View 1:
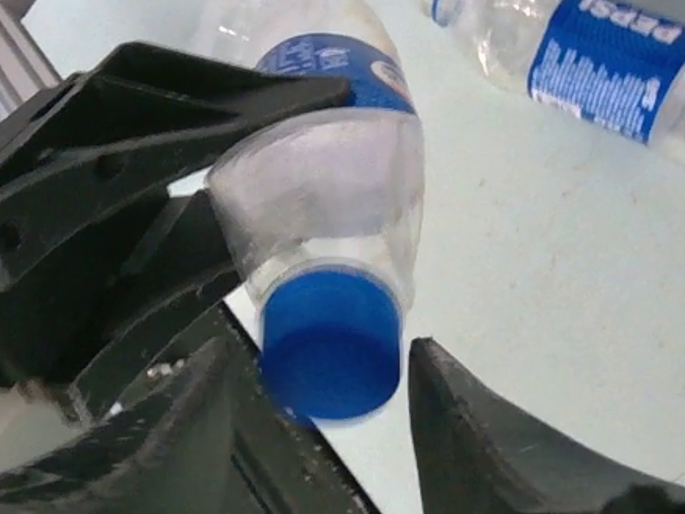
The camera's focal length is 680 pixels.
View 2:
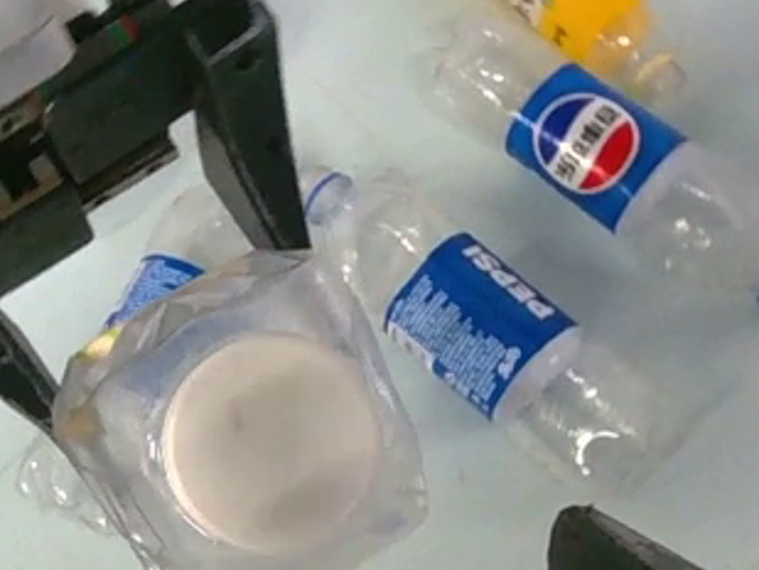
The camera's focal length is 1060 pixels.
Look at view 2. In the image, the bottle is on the right.
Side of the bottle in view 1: right.
